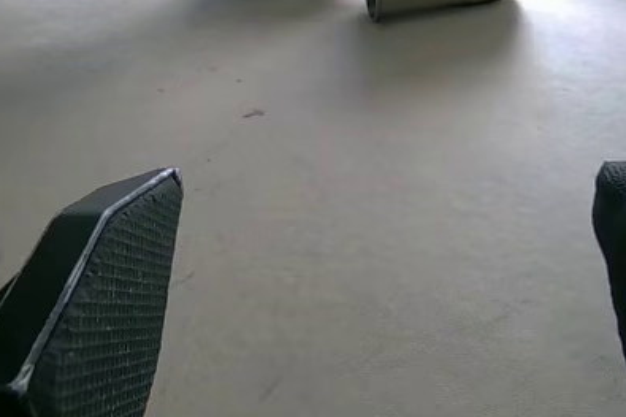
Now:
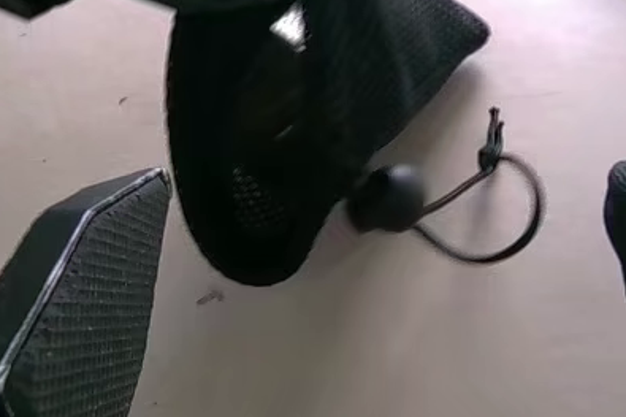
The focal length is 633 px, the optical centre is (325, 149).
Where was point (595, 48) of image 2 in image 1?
[555, 3]
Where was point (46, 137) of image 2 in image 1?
[138, 42]
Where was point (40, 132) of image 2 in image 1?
[133, 40]
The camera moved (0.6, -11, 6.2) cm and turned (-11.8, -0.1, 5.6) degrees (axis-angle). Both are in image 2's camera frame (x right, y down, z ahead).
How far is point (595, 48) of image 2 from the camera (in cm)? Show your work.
Match in image 1: (555, 3)
Lens distortion: small
Without the rotation = (555, 3) rotated by (11.8, 0.1, -5.6) degrees = (551, -168)
Shift in y = -168 - 48 = -216 px
Pixels from centre = -168 - 149 = -317 px
Depth = (focal length · move down - pixels from centre · move ahead) / shift = (633 · (-11) - (-317) · 6.2) / (-216) = (-6963 - (-1965.4)) / (-216) = -4997.6 / (-216) = 23.1 cm
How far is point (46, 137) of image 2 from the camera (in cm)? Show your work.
Match in image 1: (138, 42)
Lens distortion: small
Without the rotation = (138, 42) rotated by (11.8, 0.1, -5.6) degrees = (112, -78)
Shift in y = -78 - 137 = -215 px
Pixels from centre = -78 - 149 = -227 px
Depth = (focal length · move down - pixels from centre · move ahead) / shift = (633 · (-11) - (-227) · 6.2) / (-215) = (-6963 - (-1407.4)) / (-215) = -5555.6 / (-215) = 25.8 cm
